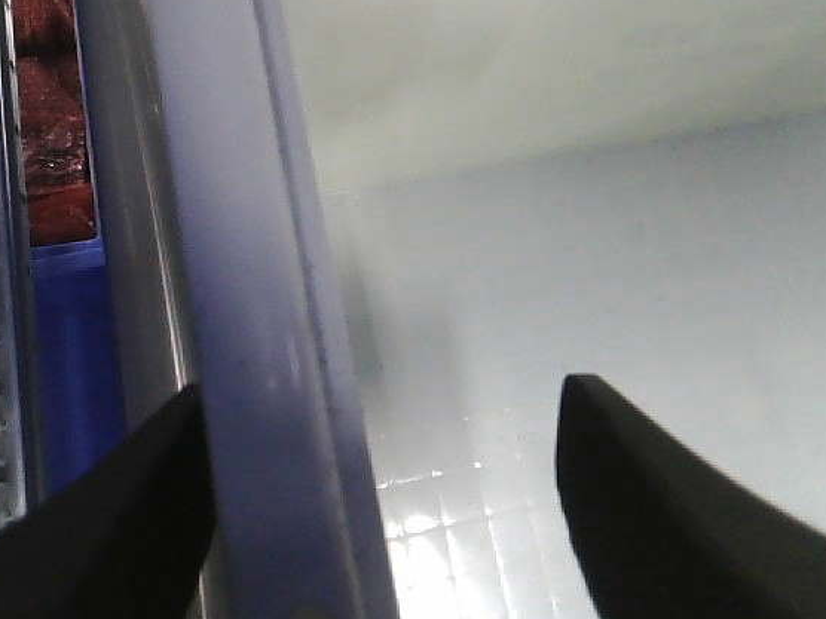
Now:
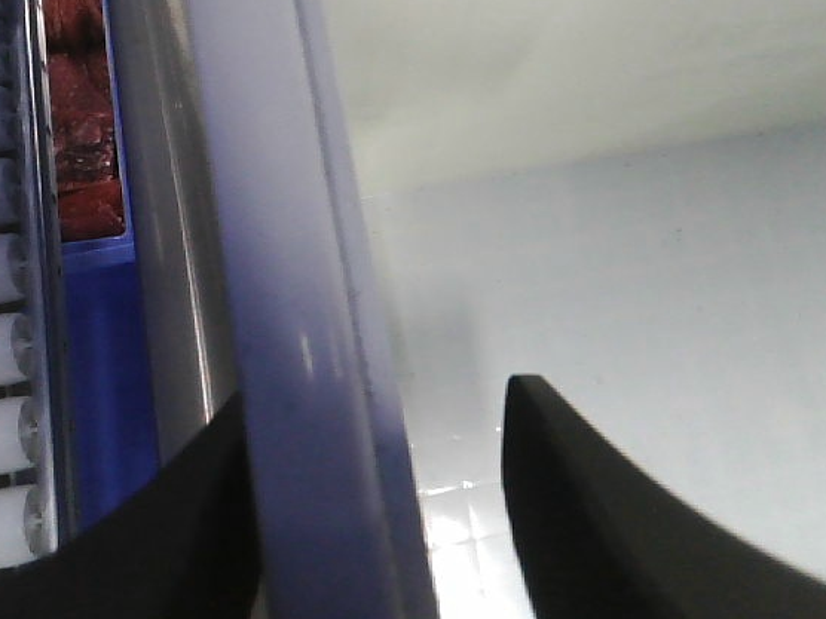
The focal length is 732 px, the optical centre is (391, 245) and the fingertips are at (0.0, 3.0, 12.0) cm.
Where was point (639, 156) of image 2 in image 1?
[601, 152]
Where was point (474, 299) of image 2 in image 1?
[444, 294]
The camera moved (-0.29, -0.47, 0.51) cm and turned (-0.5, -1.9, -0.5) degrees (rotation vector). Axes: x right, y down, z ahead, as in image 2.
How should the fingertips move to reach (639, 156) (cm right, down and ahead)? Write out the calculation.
In image 1: (601, 152)
Lens distortion: small
Without the rotation = (601, 152) rotated by (0.5, 1.9, 0.5) degrees = (629, 146)
Disparity in x = 629 - 639 = -10 px
Pixels from centre = 629 - 391 = 238 px
Depth = (focal length * move right - pixels from centre * move ahead) / disparity = (732 * (-0.29) - 238 * 0.51) / (-10) = (-212.28 - 121.38) / (-10) = -333.66 / (-10) = 33.4 cm
Right of the camera = (x - centre x) * depth / focal length = (639 - 391) * 33.4 / 732 = 11.3 cm
Down from the camera = (y - centre y) * depth / focal length = (156 - 245) * 33.4 / 732 = -4.1 cm
From the fingertips = (right, down, depth) - fingertips = (11.3, -4.1, 33.4) - (0.0, 3.0, 12.0) = (11.3, -7.1, 21.4) cm
Would closing now pinch that exact spot? no
